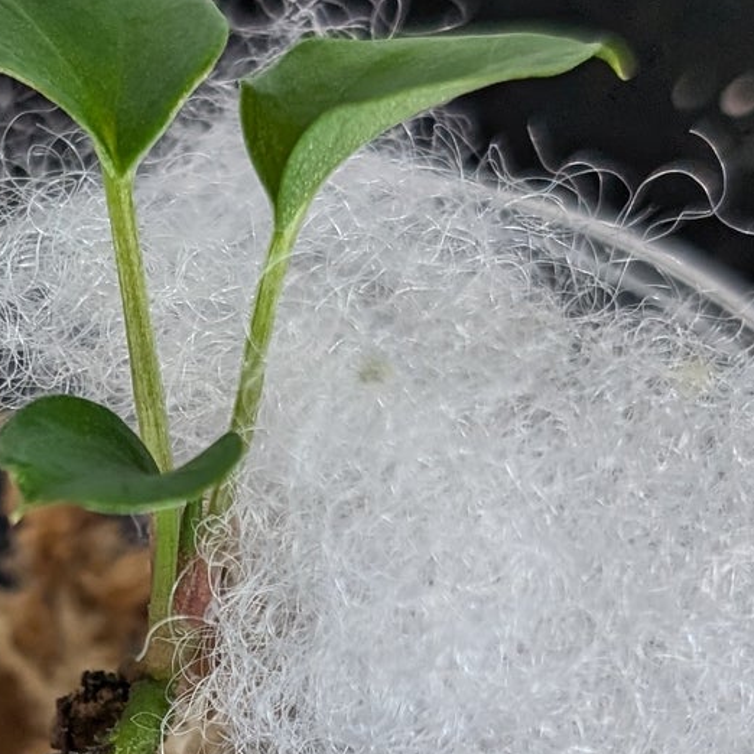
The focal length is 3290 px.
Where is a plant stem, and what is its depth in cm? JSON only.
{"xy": [146, 384], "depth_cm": 13.0}
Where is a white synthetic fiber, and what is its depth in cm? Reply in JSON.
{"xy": [499, 574], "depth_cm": 14.1}
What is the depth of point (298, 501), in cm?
14.3
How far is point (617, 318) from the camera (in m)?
0.15
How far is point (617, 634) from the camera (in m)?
0.14
